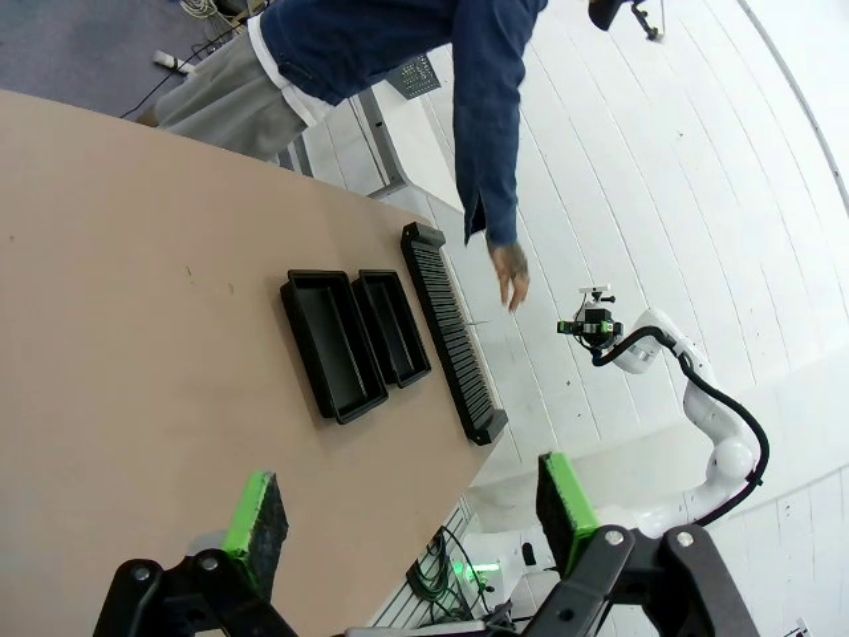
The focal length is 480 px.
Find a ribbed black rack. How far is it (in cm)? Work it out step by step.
Location: (484, 421)
Endpoints: (415, 223), (492, 441)
Size in the image = √((492 − 415)² + (441 − 223)²) = 231 px
Actual size ≈ 47.8 cm
Depth = focal length × actual size / size in the image = 480 × 47.8 / 231 = 99.3 cm
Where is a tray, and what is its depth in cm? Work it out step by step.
Location: (320, 304)
Endpoints: (308, 271), (358, 416)
Size in the image = √((358 − 308)² + (416 − 271)²) = 153 px
Actual size ≈ 18.9 cm
Depth = focal length × actual size / size in the image = 480 × 18.9 / 153 = 59.3 cm
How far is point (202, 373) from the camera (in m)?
0.41
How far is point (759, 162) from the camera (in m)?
1.68
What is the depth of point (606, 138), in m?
1.95
